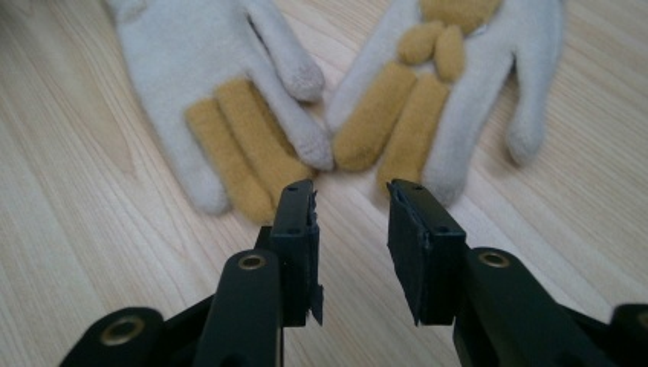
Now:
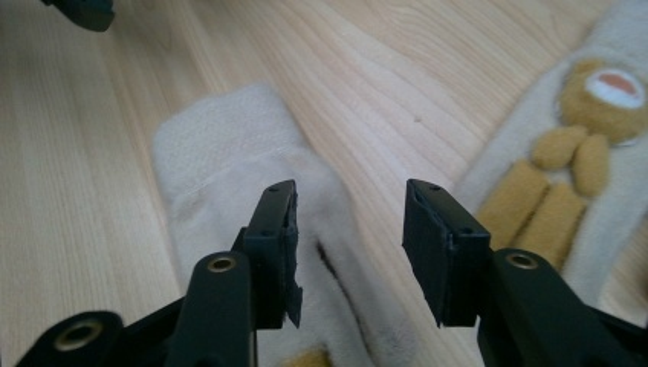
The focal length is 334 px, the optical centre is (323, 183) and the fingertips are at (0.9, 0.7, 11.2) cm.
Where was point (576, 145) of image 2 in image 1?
[435, 37]
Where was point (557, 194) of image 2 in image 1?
[422, 84]
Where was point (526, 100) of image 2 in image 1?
[392, 9]
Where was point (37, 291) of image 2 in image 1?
out of view
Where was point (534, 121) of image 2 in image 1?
[397, 24]
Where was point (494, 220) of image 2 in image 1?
[367, 114]
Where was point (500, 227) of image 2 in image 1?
[374, 120]
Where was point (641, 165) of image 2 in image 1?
[490, 47]
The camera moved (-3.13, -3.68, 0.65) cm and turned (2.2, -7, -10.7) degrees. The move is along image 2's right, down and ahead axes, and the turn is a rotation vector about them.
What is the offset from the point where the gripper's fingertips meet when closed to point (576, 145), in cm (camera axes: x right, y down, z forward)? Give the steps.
Same point in image 1: (435, 37)
Lens distortion: small
Without the rotation = (435, 37) rotated by (-2.2, 7, 10.7) degrees = (506, 72)
Parallax in y = 72 - 145 = -73 px
Pixels from centre = 72 - 183 = -111 px
Depth = (focal length × move down - pixels from centre × move ahead) / parallax = (334 × (-3.68) - (-111) × 0.65) / (-73) = (-1229.12 - (-72.15)) / (-73) = -1156.97 / (-73) = 15.8 cm
Right of the camera ≈ 12.1 cm
Down from the camera ≈ -1.8 cm
From the fingertips = (right, down, depth) - fingertips = (12.1, -1.8, 15.8) - (0.9, 0.7, 11.2) = (11.2, -2.5, 4.6) cm
Between the fingers? no
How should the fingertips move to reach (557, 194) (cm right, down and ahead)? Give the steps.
Same point in image 1: (422, 84)
Lens distortion: small
Without the rotation = (422, 84) rotated by (-2.2, 7, 10.7) degrees = (483, 118)
Parallax in y = 118 - 194 = -76 px
Pixels from centre = 118 - 183 = -65 px
Depth = (focal length × move down - pixels from centre × move ahead) / parallax = (334 × (-3.68) - (-65) × 0.65) / (-76) = (-1229.12 - (-42.25)) / (-76) = -1186.87 / (-76) = 15.6 cm
Right of the camera = (x - centre x) × depth / focal length = (557 - 323) × 15.6 / 334 = 10.9 cm
Down from the camera = (y - centre y) × depth / focal length = (194 - 183) × 15.6 / 334 = 0.5 cm
From the fingertips = (right, down, depth) - fingertips = (10.9, 0.5, 15.6) - (0.9, 0.7, 11.2) = (10.0, -0.2, 4.4) cm
Between the fingers? no
